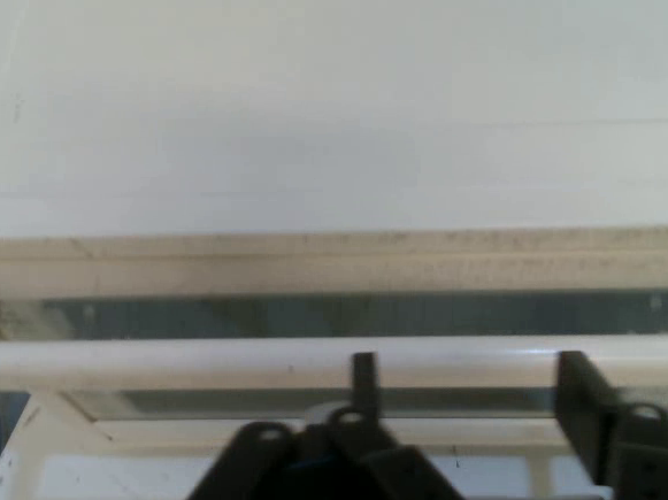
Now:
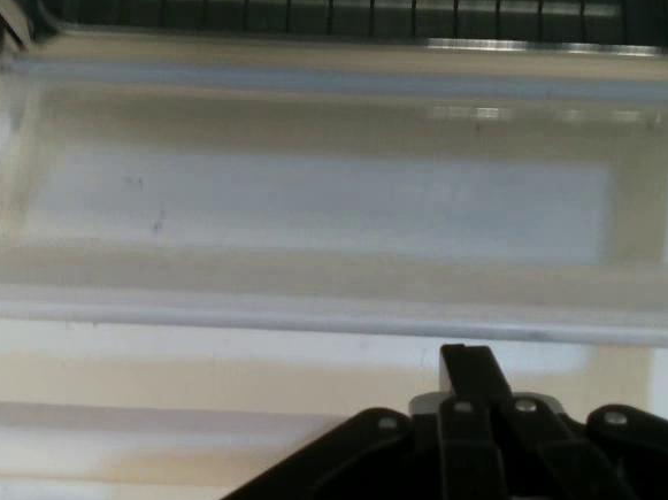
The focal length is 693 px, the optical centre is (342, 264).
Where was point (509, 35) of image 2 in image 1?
[471, 402]
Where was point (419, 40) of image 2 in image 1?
[405, 410]
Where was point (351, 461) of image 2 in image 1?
on the gripper
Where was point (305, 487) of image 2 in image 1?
on the gripper
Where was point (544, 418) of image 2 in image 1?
on the gripper
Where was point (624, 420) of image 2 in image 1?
on the gripper
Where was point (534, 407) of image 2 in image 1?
on the gripper
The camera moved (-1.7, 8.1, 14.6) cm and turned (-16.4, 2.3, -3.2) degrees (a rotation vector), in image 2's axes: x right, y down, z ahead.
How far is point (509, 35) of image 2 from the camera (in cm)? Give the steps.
Same point in image 1: (471, 402)
Lens distortion: small
With the camera's turn undone = (471, 402) rotated by (16.4, -2.3, 3.2) degrees = (438, 208)
Disparity in y = 208 − 35 = 173 px
Pixels from centre = 208 − 264 = -56 px
Depth = (focal length × move down − pixels from centre × move ahead) ÷ disparity = (693 × 8.1 − (-56) × 14.6) ÷ 173 = (5613.3 − (-817.6)) ÷ 173 = 6430.9 ÷ 173 = 37.2 cm
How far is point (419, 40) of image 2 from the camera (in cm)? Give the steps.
Same point in image 1: (405, 410)
Lens distortion: small
With the camera's turn undone = (405, 410) rotated by (16.4, -2.3, 3.2) degrees = (373, 212)
Disparity in y = 212 − 40 = 172 px
Pixels from centre = 212 − 264 = -52 px
Depth = (focal length × move down − pixels from centre × move ahead) ÷ disparity = (693 × 8.1 − (-52) × 14.6) ÷ 172 = (5613.3 − (-759.2)) ÷ 172 = 6372.5 ÷ 172 = 37.0 cm
